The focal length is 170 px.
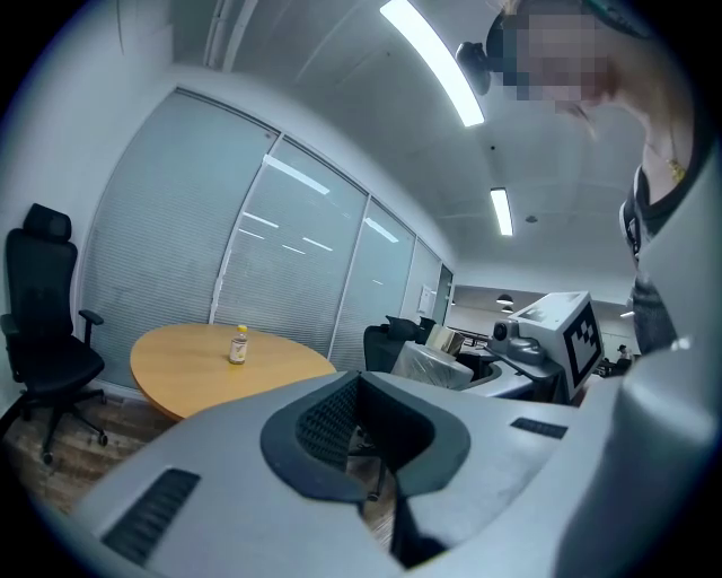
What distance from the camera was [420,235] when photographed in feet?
8.393

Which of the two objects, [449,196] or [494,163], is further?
[449,196]

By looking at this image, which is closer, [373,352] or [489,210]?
[373,352]

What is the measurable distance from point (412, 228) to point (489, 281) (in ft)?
8.161

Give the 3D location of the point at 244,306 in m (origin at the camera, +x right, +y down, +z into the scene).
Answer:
(-0.882, 0.130, 1.151)

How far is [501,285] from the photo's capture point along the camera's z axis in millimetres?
3184

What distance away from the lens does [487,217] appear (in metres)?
2.804

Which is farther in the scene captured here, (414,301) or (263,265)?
(414,301)

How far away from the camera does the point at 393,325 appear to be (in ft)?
3.489

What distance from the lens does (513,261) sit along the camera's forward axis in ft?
10.060

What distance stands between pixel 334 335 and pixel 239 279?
102.8 cm

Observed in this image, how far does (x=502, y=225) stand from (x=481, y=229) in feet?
3.865

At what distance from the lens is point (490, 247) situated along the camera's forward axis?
3387 millimetres

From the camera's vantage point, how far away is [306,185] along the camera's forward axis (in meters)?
1.349

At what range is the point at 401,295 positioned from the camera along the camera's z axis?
7.914ft

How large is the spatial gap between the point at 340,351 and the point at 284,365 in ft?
3.519

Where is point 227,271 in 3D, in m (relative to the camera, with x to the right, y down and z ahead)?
(-0.958, -0.130, 1.047)

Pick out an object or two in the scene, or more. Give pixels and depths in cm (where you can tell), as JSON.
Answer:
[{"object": "round wooden table", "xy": [182, 356]}, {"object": "small yellow-capped bottle", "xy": [238, 344], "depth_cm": 61.9}]
